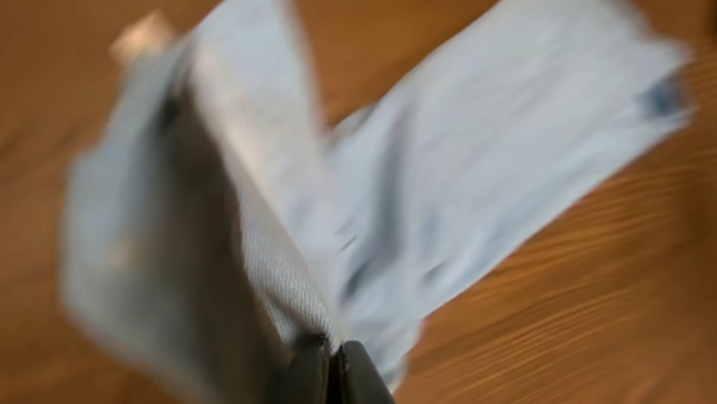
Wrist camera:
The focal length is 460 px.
### The spot at column 606, row 283 is how far from the spot at column 681, row 300 (millimetres)? A rough figure will do.
About 94 mm.

### What is the depth separation between the spot at column 130, row 72 and the spot at column 681, row 300, the farther of the two (millimetres)? A rough figure will do.
The spot at column 681, row 300 is farther by 159 mm.

### What's the distance between the spot at column 90, row 61 and the spot at column 130, row 72 (millimetres)? A rough figure will do.
Roughly 22 mm in a straight line.

